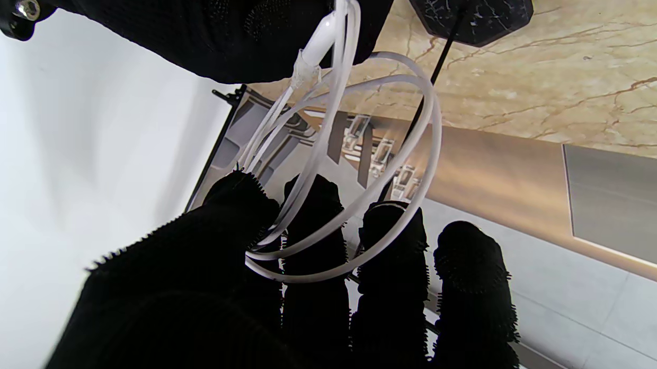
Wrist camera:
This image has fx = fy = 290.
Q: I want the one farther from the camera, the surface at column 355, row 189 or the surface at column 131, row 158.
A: surface at column 131, row 158
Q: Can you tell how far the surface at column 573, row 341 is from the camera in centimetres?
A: 37.6
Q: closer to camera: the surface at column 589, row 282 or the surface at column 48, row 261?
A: surface at column 589, row 282
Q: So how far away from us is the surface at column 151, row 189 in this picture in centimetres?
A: 150.0
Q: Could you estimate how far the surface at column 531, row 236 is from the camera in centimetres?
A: 43.1
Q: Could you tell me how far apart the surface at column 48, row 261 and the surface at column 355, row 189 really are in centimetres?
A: 156.3
